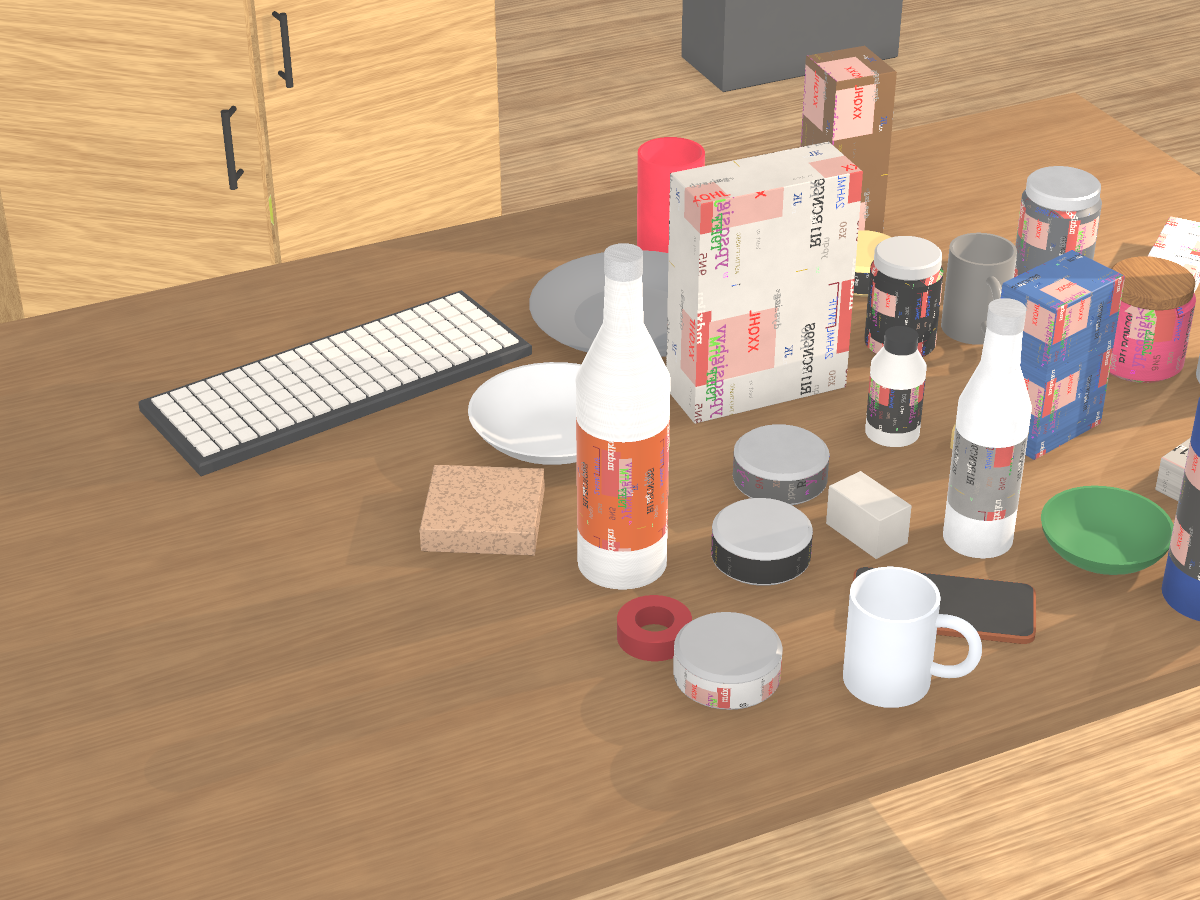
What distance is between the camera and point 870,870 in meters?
2.509

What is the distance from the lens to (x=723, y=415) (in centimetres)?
193.6

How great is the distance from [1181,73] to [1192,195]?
2.228 metres

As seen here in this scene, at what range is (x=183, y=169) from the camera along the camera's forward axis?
2783 millimetres

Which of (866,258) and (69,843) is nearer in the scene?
(69,843)

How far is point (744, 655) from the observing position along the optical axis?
5.260 feet

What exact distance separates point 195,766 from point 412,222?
1.833m

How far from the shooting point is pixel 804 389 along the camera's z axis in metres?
1.959

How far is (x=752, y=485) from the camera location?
181.7 centimetres

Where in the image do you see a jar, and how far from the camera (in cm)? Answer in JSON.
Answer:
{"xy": [904, 291], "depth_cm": 196.4}

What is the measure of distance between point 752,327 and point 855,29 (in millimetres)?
2625

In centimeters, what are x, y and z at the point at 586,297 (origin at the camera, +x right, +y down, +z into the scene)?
(-1.4, -15.6, 211.0)

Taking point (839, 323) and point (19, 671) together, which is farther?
point (839, 323)

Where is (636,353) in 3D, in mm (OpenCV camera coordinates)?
(29, -76, 1614)

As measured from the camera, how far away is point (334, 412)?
1921 millimetres

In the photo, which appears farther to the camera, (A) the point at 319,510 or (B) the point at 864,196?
(B) the point at 864,196

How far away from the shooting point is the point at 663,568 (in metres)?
1.743

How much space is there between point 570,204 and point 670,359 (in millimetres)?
397
